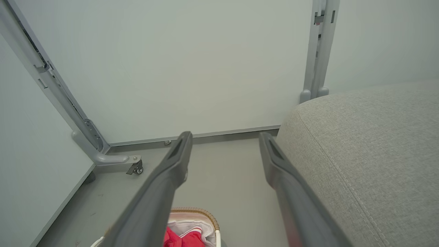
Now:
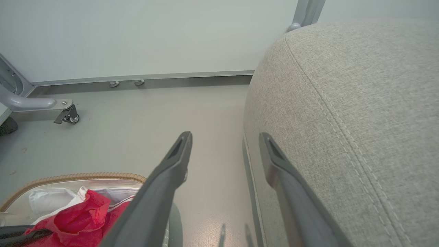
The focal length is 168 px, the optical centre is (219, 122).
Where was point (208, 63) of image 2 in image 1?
[241, 123]
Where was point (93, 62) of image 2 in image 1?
[157, 128]
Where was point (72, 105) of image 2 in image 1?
[140, 159]
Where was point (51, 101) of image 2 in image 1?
[125, 157]
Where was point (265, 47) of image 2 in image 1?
[285, 108]
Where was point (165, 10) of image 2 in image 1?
[210, 91]
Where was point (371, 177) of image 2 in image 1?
[351, 189]
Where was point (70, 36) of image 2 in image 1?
[145, 111]
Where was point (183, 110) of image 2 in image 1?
[223, 161]
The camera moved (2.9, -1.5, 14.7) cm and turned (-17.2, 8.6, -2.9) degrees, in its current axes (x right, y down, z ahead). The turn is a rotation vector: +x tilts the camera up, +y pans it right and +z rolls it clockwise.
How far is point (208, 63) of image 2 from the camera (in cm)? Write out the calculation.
Same point in image 1: (241, 123)
Lens distortion: small
With the camera's turn undone = (241, 123) rotated by (17.2, -8.6, 2.9) degrees = (217, 72)
Shift in x = 217 - 208 = 9 px, too small to triangulate
Estimated depth ~ 58.9 cm
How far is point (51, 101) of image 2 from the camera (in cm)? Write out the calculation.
Same point in image 1: (125, 157)
Lens distortion: too large to triangulate
Estimated depth ~ 52.8 cm
